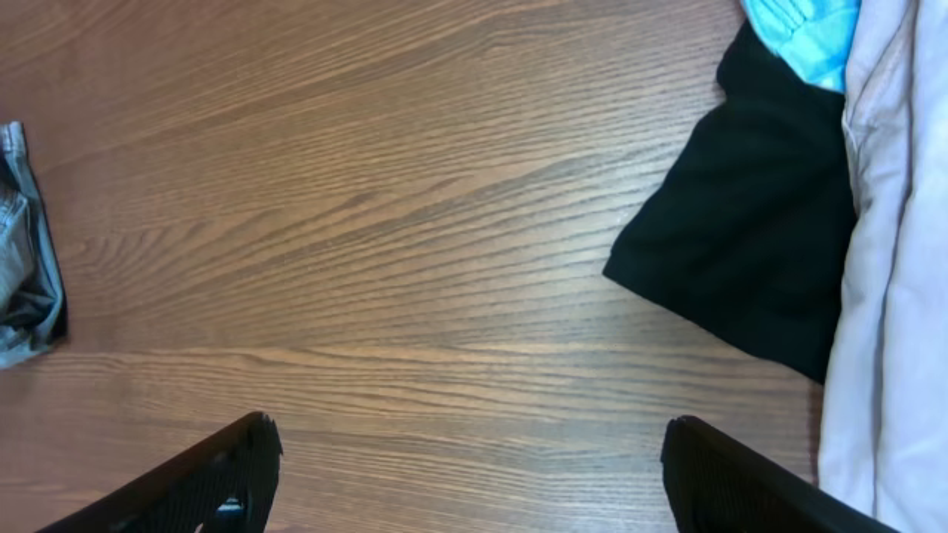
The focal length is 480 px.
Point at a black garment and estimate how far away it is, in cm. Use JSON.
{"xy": [741, 236], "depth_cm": 26.2}
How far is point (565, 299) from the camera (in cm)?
31.6
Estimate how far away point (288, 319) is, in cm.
41.1
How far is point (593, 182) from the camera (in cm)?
30.3
